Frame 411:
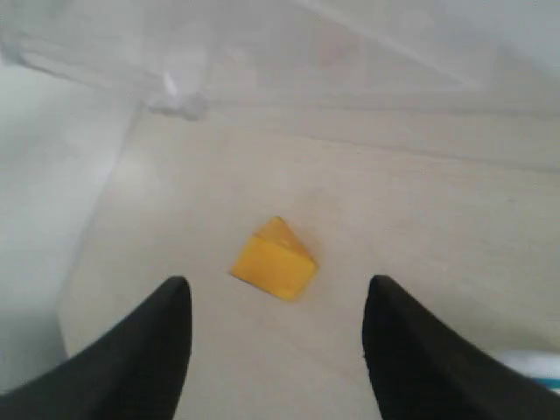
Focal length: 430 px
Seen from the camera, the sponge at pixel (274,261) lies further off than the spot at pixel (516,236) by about 8.7 centimetres.
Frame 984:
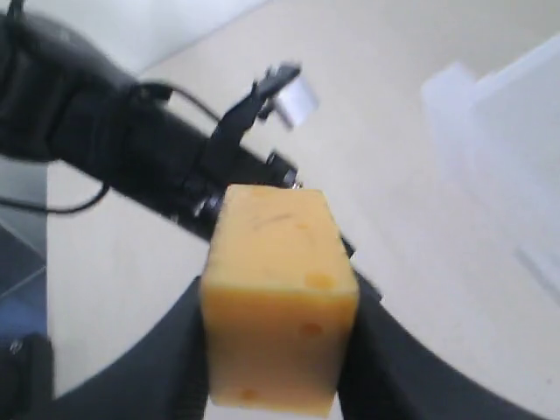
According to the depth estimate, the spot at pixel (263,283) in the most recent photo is 9.3 centimetres from the camera.
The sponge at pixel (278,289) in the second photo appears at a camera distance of 9.2 centimetres.
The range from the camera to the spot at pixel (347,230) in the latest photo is 42.0 centimetres.
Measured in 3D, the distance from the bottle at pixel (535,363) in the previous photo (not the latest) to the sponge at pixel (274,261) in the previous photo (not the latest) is 15.3 centimetres.
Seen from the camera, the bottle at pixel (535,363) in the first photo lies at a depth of 16.9 centimetres.
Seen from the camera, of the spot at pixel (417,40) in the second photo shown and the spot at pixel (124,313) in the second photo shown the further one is the spot at pixel (417,40) in the second photo shown.
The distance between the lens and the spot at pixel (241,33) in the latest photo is 73.7 centimetres.
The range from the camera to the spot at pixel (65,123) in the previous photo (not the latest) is 84.3 centimetres.
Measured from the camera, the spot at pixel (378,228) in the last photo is 41.0 centimetres away.
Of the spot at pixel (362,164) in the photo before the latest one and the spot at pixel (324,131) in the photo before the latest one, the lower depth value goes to the spot at pixel (362,164) in the photo before the latest one.
